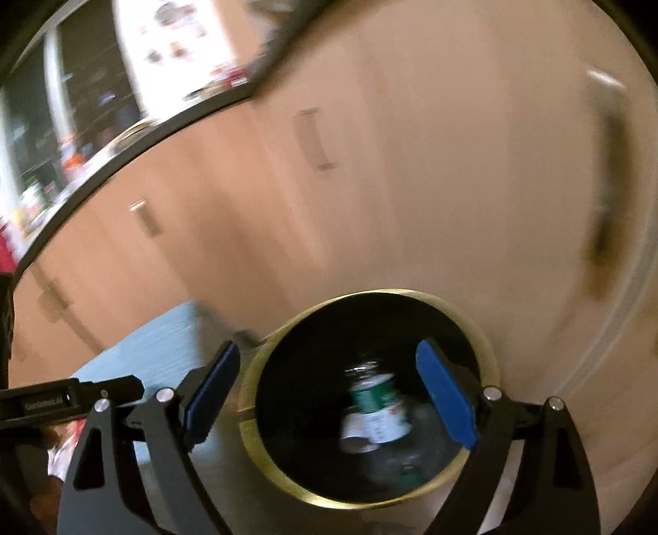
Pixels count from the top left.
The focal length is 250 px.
Say whether pixel (406, 239) is located less than 10 centimeters from the camera that shot this.
no
Camera distance of pixel (461, 254), in centimeters? Number only.
21.2
Say the depth of pixel (516, 380). Answer in centimeters. Number only.
19.7
Range to pixel (300, 271), in centimeters? Number only.
77.6
Could you estimate how far pixel (154, 90) is from the camera, in centimeters? Number only.
68.7
Which has the larger depth value, pixel (257, 364) or pixel (222, 317)?
pixel (222, 317)
distance pixel (222, 317) and pixel (406, 239)
Answer in centimeters. Number only.
62.8
Estimate the distance that separates pixel (300, 271) and pixel (461, 254). Answer in centimeters. Number only.
60.3
